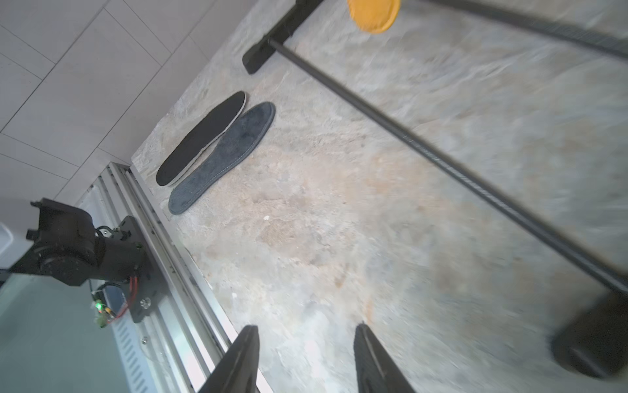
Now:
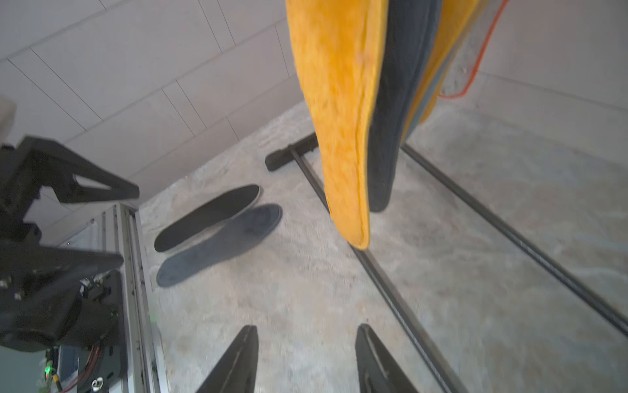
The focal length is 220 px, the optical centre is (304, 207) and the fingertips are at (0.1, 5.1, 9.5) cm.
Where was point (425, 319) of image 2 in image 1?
[447, 145]
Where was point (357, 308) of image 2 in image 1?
[374, 161]
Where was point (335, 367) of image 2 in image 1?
[362, 218]
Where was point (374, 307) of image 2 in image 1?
[391, 154]
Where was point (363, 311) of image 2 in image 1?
[380, 162]
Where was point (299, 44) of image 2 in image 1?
out of view
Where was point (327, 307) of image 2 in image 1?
[342, 172]
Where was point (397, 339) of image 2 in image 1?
[420, 173]
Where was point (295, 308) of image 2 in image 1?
[310, 185]
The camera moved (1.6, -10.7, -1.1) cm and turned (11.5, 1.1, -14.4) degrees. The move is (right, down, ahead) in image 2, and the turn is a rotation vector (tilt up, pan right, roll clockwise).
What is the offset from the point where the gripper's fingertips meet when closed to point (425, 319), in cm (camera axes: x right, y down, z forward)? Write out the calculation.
In image 1: (447, 145)
Lens distortion: small, but non-square pixels can throw off triangulation
Depth ≈ 28.5 cm
Right of the camera ≈ 15.7 cm
Down from the camera ≈ 13.4 cm
From the fingertips = (right, down, depth) - fingertips = (15.7, 13.4, 28.5) - (0.1, 5.1, 9.5) = (15.6, 8.3, 19.0) cm
Between the fingers? no
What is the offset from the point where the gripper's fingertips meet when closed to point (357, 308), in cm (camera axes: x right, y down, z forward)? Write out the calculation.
In image 1: (374, 161)
Lens distortion: small, but non-square pixels can throw off triangulation
Depth ≈ 31.2 cm
Right of the camera ≈ 7.6 cm
Down from the camera ≈ 13.2 cm
From the fingertips = (right, down, depth) - fingertips = (7.6, 13.2, 31.2) - (0.1, 5.1, 9.5) = (7.5, 8.1, 21.7) cm
Between the fingers? no
